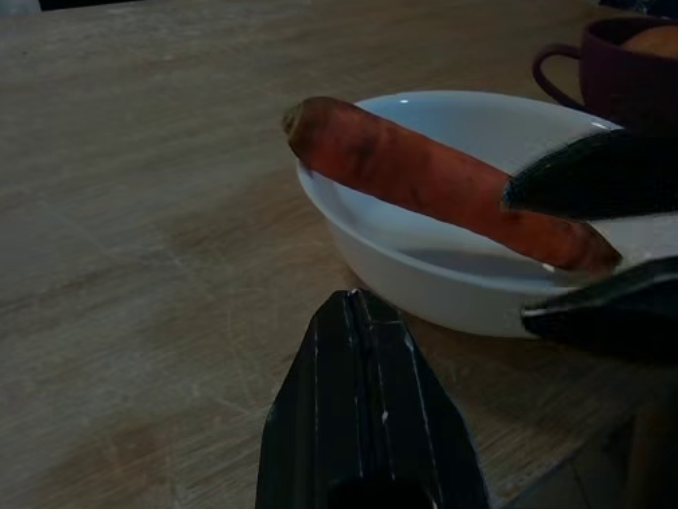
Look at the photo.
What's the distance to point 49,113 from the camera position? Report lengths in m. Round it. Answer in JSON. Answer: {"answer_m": 0.35}
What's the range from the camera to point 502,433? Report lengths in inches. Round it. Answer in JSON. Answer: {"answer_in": 7}
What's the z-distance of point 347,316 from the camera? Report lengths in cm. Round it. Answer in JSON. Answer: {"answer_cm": 9}
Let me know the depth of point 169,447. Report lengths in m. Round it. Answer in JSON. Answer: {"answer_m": 0.16}
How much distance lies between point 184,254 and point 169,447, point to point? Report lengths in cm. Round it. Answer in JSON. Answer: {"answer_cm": 10}
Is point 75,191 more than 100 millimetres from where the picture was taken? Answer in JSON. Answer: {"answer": true}
